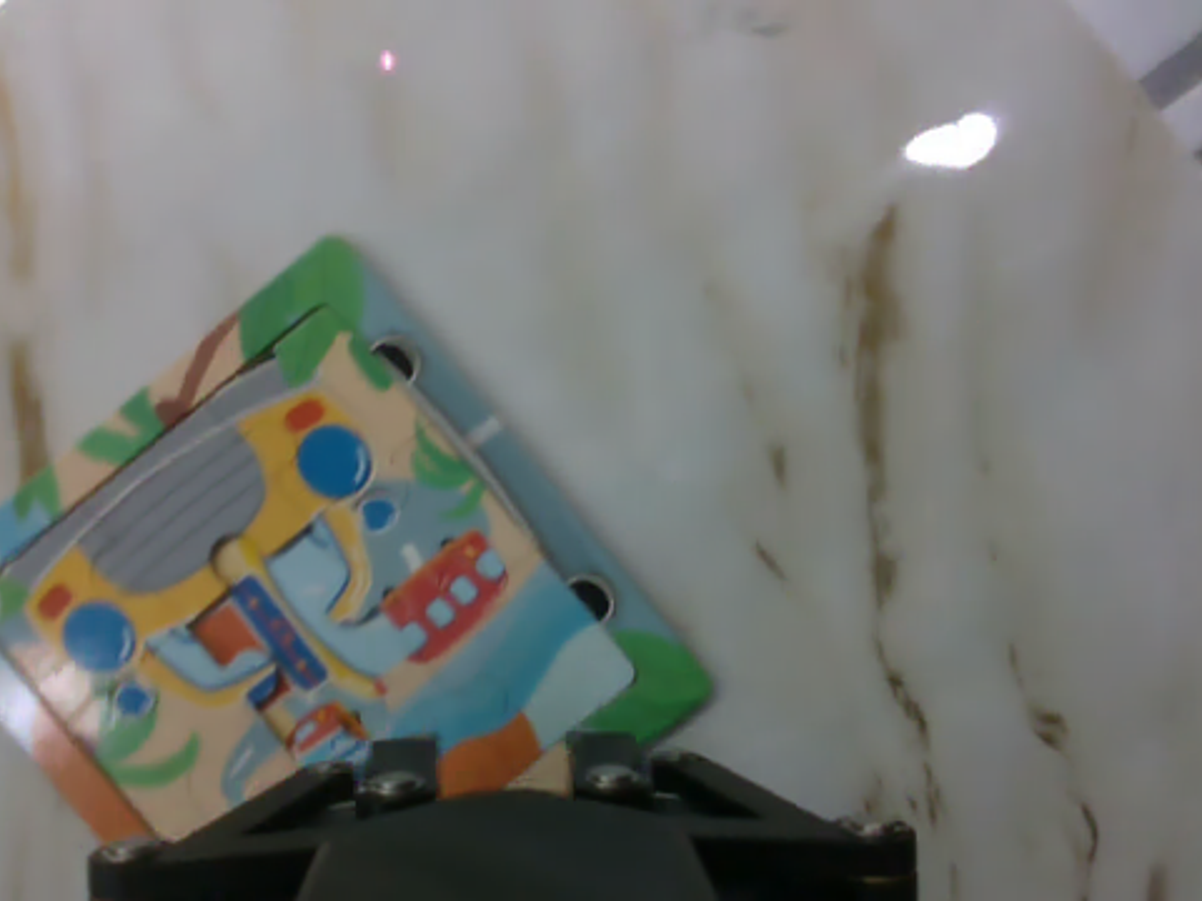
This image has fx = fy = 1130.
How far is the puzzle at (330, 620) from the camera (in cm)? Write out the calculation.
Real size ~ 14.4 cm
Opposite edges: (87, 820), (526, 460)
Apparent size = sqrt((526 - 87)**2 + (820 - 460)**2) = 568 px
Depth = focal length * real size / apparent size = 1130 * 14.4 / 568 = 28.6 cm
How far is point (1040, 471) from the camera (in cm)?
27.1
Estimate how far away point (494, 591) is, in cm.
27.7
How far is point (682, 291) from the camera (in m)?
0.275
